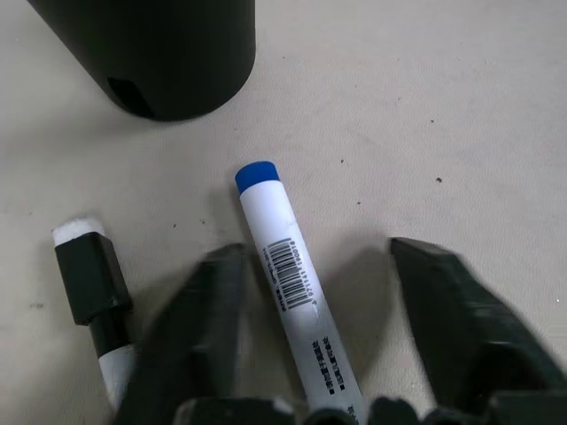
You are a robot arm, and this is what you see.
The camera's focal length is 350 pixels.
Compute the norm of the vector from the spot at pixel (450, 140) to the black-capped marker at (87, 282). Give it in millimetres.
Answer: Roughly 124 mm
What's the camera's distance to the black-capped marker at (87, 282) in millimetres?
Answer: Roughly 94 mm
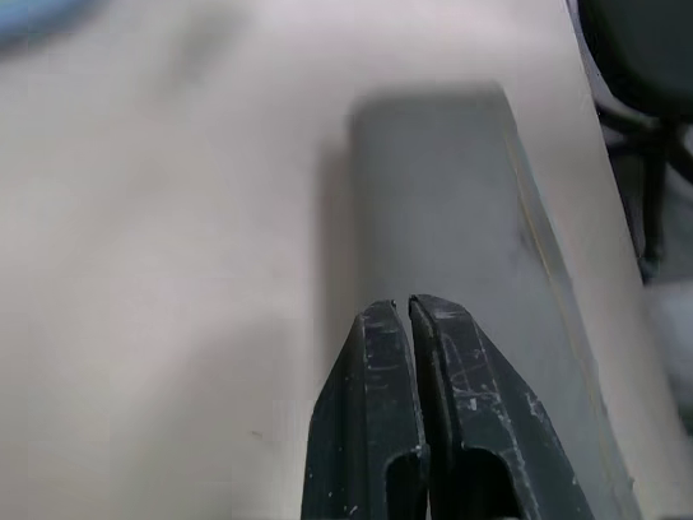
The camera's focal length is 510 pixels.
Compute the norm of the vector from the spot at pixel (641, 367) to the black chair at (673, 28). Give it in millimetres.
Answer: Roughly 939 mm
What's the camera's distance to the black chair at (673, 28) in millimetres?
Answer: Roughly 843 mm
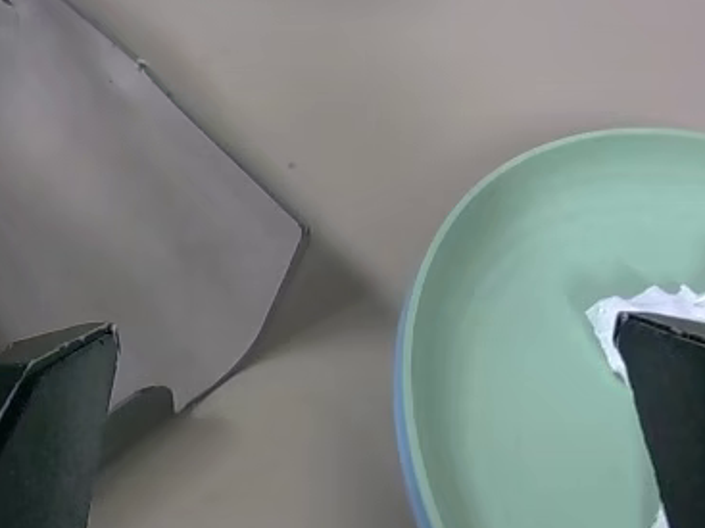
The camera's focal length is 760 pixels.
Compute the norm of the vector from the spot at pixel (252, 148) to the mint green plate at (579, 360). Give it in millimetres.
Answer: Roughly 115 mm
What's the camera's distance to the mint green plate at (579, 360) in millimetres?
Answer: Roughly 213 mm
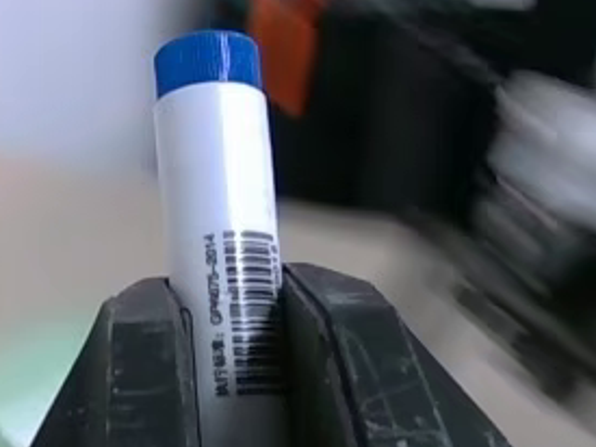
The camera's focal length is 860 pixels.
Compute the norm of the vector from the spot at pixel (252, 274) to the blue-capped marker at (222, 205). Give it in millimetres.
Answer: Roughly 9 mm
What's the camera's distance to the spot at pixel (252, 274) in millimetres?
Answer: Roughly 95 mm
